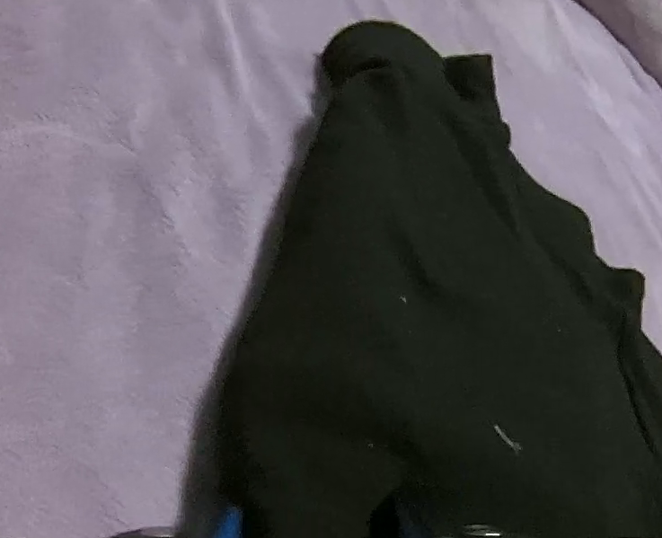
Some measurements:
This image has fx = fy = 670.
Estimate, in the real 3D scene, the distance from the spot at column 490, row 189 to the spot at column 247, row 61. 4.8 in
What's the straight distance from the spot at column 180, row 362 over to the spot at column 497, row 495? 3.5 in
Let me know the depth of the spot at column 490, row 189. 11.9 in
